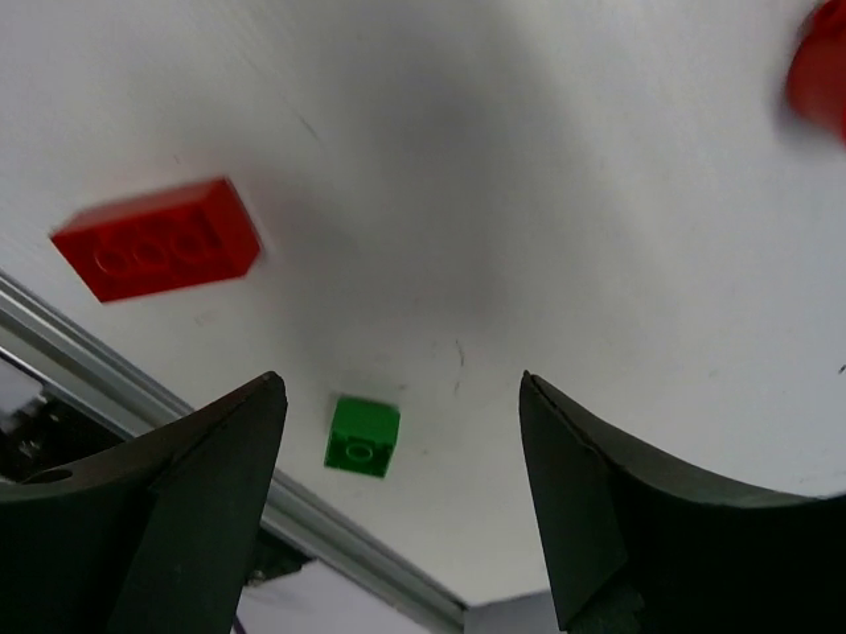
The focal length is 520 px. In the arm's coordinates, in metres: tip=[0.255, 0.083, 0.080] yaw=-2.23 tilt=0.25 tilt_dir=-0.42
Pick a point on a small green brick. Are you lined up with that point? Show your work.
Small green brick: at (365, 425)
Spot straight below the gripper: (419, 259)
Offset right in the picture ~ -0.024 m
Offset up in the picture ~ -0.086 m
Picture right, in the arm's axes = (cos(yaw), sin(yaw)) = (cos(-2.23), sin(-2.23)) = (-0.612, -0.790)
Picture up, in the arm's axes = (-sin(yaw), cos(yaw)) = (0.790, -0.612)
Move = offset right * picture right + offset up * picture up = -0.024 * (-0.612, -0.790) + (-0.086) * (0.790, -0.612) = (-0.053, 0.072) m
Target = tip + move = (0.255, 0.083) + (-0.053, 0.072) = (0.202, 0.155) m
Length of the move = sqrt((-0.053)**2 + 0.072**2) = 0.089 m
Lined up (within 0.02 m)? 0.089 >= 0.02, so no
